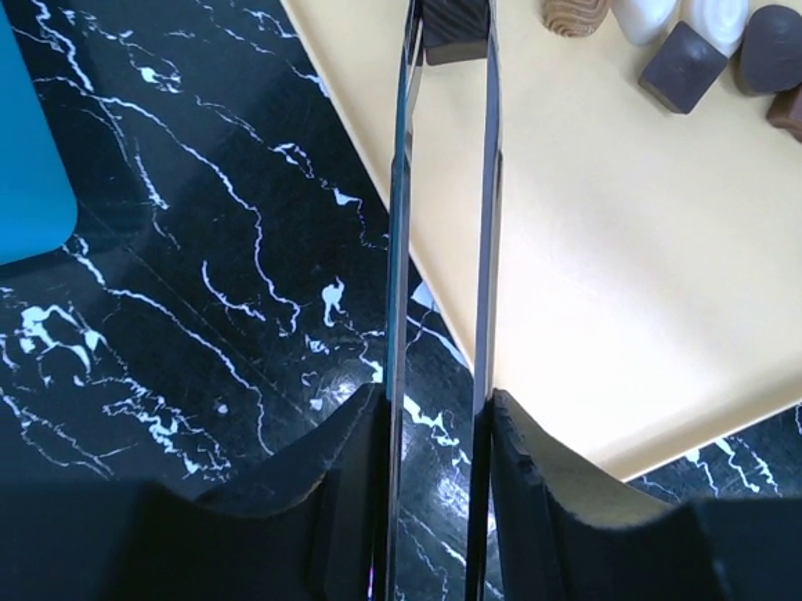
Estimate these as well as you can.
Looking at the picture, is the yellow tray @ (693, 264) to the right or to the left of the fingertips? right
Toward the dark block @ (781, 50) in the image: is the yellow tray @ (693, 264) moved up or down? up
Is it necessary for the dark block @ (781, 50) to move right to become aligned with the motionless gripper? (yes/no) no
